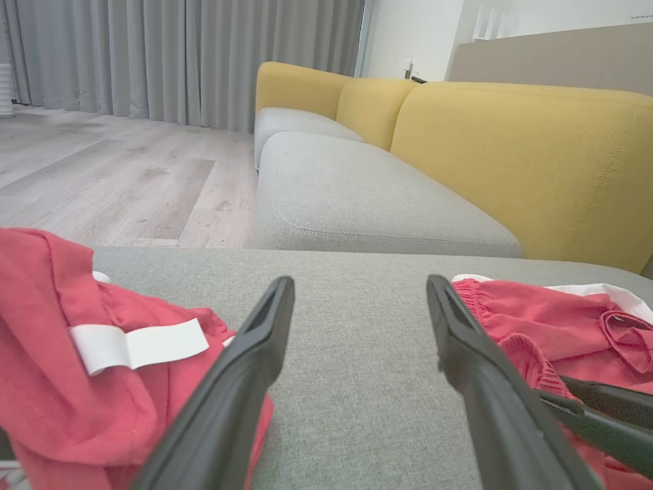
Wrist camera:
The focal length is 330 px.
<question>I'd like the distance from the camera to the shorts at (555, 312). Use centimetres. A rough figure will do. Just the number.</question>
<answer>26</answer>
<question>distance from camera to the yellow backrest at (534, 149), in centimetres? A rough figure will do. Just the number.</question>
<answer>76</answer>
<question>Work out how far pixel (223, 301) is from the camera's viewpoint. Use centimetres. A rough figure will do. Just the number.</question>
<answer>28</answer>
